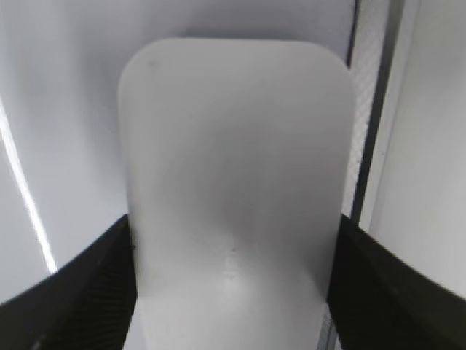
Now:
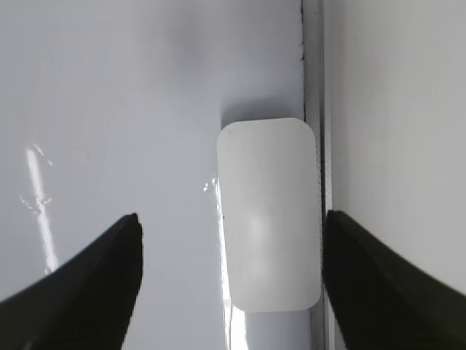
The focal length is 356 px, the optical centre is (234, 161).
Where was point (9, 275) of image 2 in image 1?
out of view
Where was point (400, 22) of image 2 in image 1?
out of view
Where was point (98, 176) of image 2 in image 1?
out of view
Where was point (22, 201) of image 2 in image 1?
out of view
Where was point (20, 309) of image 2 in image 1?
on the gripper
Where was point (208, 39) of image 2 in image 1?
out of view
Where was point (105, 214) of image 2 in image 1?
out of view
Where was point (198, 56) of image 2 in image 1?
out of view
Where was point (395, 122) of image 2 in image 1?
out of view
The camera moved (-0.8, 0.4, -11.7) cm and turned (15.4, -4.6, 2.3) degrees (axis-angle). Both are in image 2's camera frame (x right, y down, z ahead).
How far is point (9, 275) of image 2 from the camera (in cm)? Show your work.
Same point in image 1: out of view, so can't triangulate
Estimated depth: about 23.9 cm
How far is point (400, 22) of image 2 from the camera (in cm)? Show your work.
Same point in image 1: out of view, so can't triangulate
Estimated depth: about 19.8 cm
